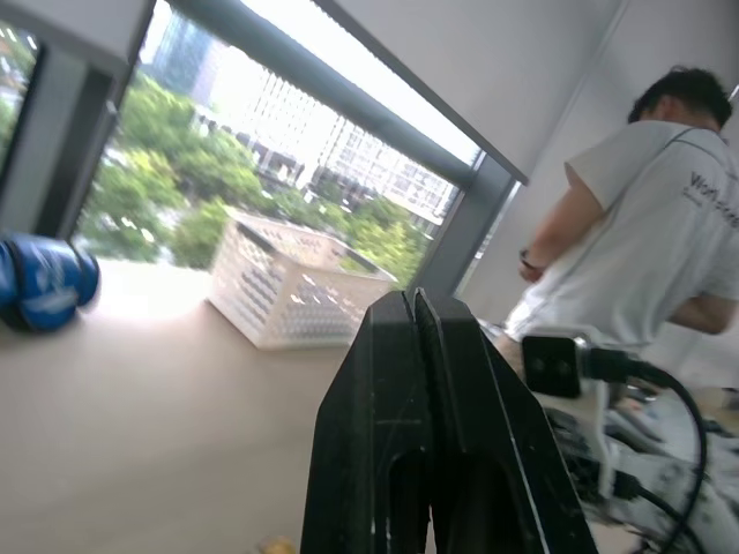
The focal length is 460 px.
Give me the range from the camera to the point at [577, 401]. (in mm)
I'd estimate 283 millimeters.
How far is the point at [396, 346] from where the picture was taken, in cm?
7.1 centimeters.
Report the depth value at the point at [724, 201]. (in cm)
Maybe 99.2 centimeters.
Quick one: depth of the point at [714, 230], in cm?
Its depth is about 100.3 centimeters.
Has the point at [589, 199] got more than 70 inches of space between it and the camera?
no
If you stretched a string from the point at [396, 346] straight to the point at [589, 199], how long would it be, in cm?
Around 113.3 centimeters, point to point.
